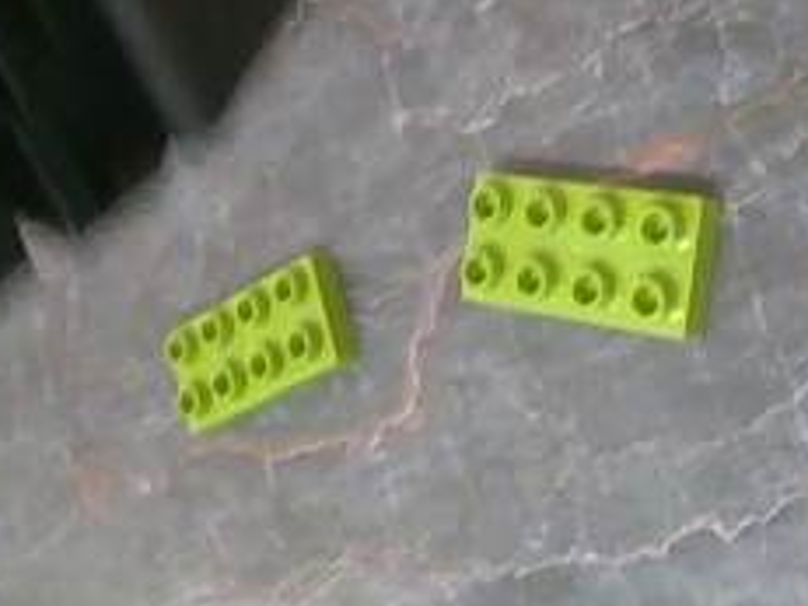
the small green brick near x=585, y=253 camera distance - 31.7 cm
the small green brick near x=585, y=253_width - 3.2 cm
